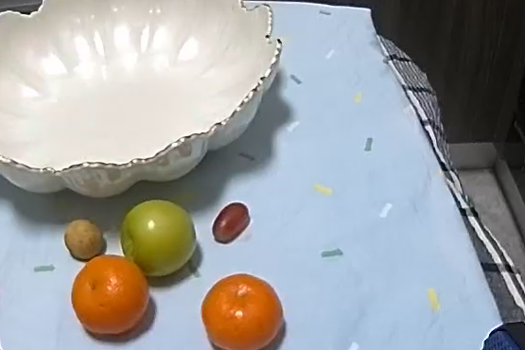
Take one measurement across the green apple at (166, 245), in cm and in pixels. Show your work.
Actual size ≈ 4.8 cm
Edge pixels: (131, 208), (186, 266)
Size in the image = √((186 − 131)² + (266 − 208)²) = 80 px
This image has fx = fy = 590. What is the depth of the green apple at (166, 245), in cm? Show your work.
Distance = focal length × actual size / size in the image = 590 × 4.8 / 80 = 35.4 cm
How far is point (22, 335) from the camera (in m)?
0.331
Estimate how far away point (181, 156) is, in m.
0.375
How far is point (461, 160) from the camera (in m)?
1.042
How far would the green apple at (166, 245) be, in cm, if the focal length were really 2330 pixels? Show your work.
Distance = focal length × actual size / size in the image = 2330 × 4.8 / 80 = 139.8 cm
